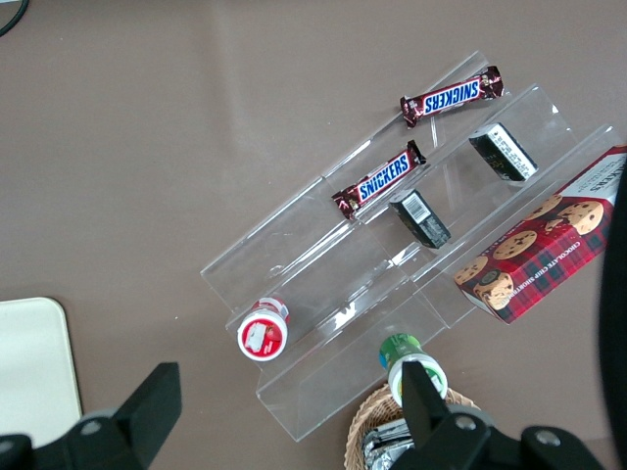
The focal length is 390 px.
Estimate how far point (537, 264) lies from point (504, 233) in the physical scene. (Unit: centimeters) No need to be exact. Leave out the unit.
20
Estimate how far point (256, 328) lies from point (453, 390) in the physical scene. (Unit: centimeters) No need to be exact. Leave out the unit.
37
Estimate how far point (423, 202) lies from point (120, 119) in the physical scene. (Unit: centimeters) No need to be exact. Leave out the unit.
45
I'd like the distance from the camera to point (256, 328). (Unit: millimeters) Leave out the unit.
418
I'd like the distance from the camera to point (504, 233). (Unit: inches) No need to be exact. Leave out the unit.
22
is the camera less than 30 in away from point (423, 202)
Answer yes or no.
Yes
